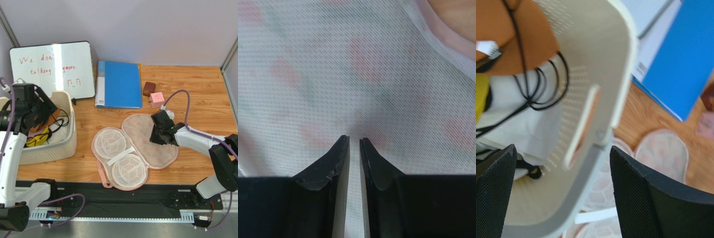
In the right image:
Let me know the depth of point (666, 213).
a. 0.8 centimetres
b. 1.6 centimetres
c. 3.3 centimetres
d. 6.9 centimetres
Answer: d
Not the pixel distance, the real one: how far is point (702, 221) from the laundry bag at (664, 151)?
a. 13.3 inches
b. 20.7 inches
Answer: b
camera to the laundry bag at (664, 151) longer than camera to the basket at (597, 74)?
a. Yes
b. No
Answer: a
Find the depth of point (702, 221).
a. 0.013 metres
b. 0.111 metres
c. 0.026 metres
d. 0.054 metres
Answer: d
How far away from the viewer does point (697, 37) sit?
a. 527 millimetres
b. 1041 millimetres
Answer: a
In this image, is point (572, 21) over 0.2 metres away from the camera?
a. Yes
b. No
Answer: a
